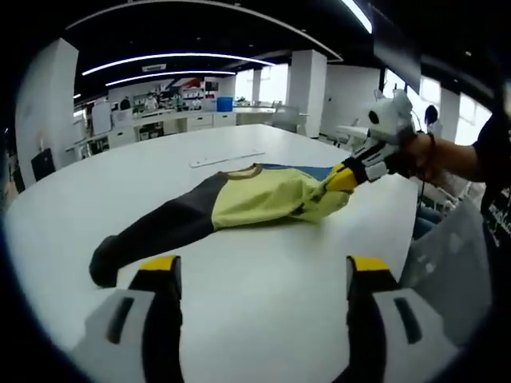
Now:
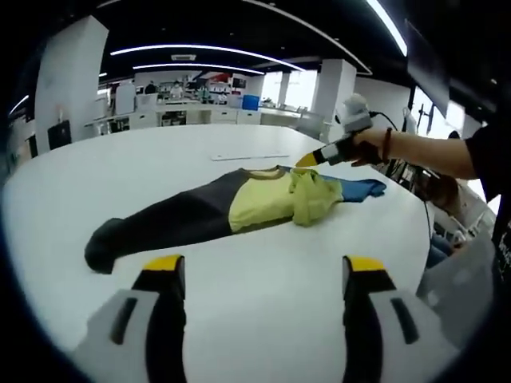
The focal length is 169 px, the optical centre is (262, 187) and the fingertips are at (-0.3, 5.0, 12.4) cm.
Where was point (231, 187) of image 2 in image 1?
[213, 190]
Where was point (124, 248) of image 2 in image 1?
[123, 260]
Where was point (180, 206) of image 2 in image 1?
[168, 214]
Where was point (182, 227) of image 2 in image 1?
[173, 233]
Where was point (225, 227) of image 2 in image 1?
[211, 229]
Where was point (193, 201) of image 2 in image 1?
[180, 208]
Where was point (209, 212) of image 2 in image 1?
[195, 217]
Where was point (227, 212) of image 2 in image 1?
[211, 215]
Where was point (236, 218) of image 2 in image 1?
[221, 219]
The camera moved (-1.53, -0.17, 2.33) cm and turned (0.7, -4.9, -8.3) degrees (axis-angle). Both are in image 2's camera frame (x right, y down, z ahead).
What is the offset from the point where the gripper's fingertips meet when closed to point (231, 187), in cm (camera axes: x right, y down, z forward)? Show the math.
In image 1: (213, 190)
Lens distortion: small
With the camera's turn undone = (213, 190) rotated by (-0.7, 4.9, 8.3) degrees = (228, 186)
Shift in x = 228 − 231 = -3 px, too small to triangulate
Estimated depth ≈ 36.2 cm
Right of the camera ≈ -6.5 cm
Down from the camera ≈ -0.1 cm
Offset = (right, down, depth) − fingertips = (-6.5, -0.1, 36.2) − (-0.3, 5.0, 12.4) = (-6.2, -5.1, 23.8) cm
Between the fingers? no
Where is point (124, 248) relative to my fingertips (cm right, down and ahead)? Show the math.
In image 1: (123, 260)
Lens distortion: too large to triangulate
Estimated depth ≈ 16.7 cm
Right of the camera ≈ -19.6 cm
Down from the camera ≈ 8.7 cm
Offset = (right, down, depth) − fingertips = (-19.6, 8.7, 16.7) − (-0.3, 5.0, 12.4) = (-19.3, 3.7, 4.3) cm
Between the fingers? no
